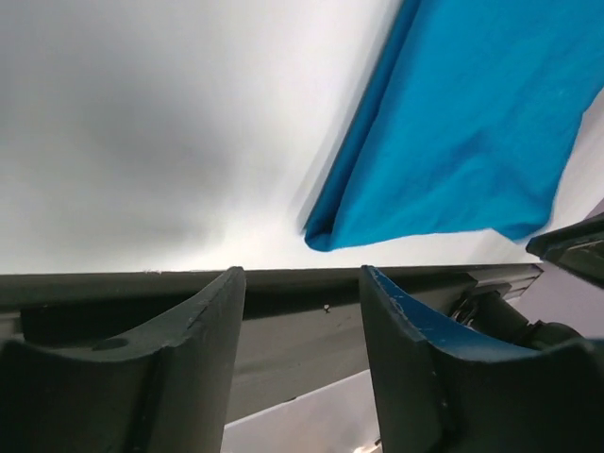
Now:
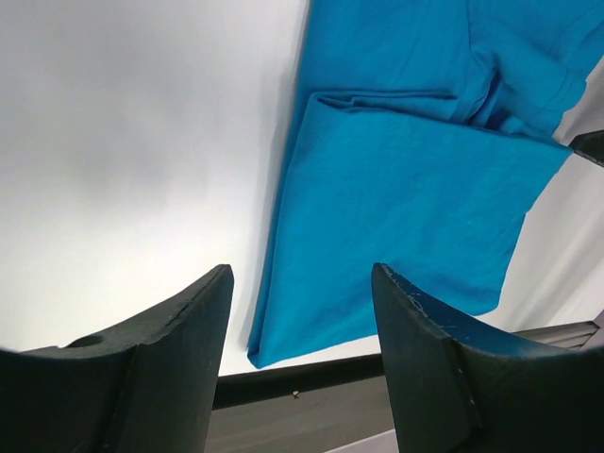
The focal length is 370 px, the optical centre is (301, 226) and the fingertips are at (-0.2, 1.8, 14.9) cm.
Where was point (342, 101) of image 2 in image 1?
out of view
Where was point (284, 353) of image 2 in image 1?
[358, 233]
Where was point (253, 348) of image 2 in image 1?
[316, 228]
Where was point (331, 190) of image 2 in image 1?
out of view
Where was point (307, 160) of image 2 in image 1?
out of view
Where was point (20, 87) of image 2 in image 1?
out of view
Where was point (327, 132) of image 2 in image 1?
out of view
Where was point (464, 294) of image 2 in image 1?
[528, 199]
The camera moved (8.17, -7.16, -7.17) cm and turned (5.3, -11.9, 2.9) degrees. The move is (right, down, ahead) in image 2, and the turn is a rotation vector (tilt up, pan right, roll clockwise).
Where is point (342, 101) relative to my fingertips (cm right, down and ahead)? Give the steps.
Match in image 1: out of view, so can't triangulate
Depth by eye ~ 17.7 cm
Right of the camera = (x - centre x) * depth / focal length = (342 - 301) * 17.7 / 370 = 2.0 cm
Down from the camera = (y - centre y) * depth / focal length = (101 - 226) * 17.7 / 370 = -6.0 cm
From the fingertips = (right, down, depth) - fingertips = (2.0, -6.0, 17.7) - (-0.2, 1.8, 14.9) = (2.2, -7.8, 2.8) cm
Between the fingers? no
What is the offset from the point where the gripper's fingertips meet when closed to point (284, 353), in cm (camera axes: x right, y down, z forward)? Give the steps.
Match in image 1: (358, 233)
Lens distortion: small
Without the rotation = (358, 233) rotated by (-5.3, 11.9, -2.9) degrees = (442, 264)
Shift in x = 442 - 284 = 158 px
Pixels from centre = 442 - 301 = 141 px
Depth = (focal length * move right - pixels from centre * move ahead) / shift = (370 * 8.17 - 141 * (-7.17)) / 158 = (3022.9 - (-1010.97)) / 158 = 4033.87 / 158 = 25.5 cm
Right of the camera = (x - centre x) * depth / focal length = (284 - 301) * 25.5 / 370 = -1.2 cm
Down from the camera = (y - centre y) * depth / focal length = (353 - 226) * 25.5 / 370 = 8.8 cm
From the fingertips = (right, down, depth) - fingertips = (-1.2, 8.8, 25.5) - (-0.2, 1.8, 14.9) = (-1.0, 7.0, 10.6) cm
Between the fingers? no
